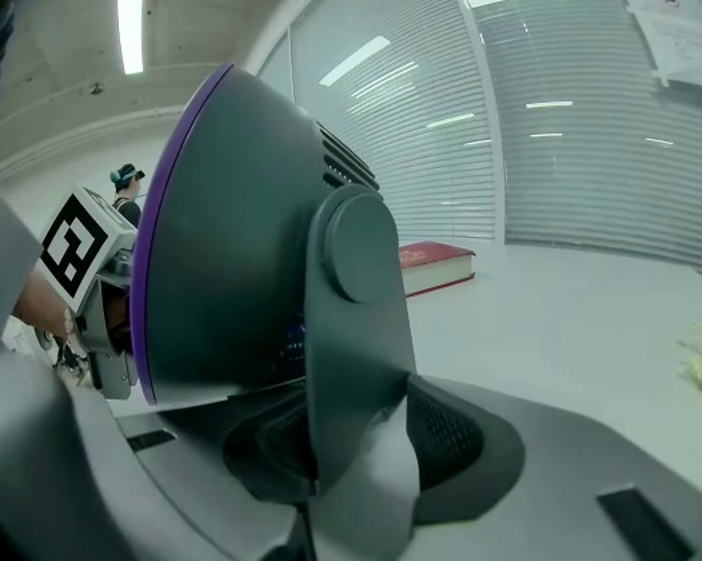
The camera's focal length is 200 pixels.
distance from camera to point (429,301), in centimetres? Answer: 28.7 centimetres
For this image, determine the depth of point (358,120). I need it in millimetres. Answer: 785 millimetres
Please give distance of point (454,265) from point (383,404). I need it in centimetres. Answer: 28.9 centimetres
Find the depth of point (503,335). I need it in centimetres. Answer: 17.7 centimetres
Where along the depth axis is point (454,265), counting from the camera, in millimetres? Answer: 316 millimetres
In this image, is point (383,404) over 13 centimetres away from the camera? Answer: nope
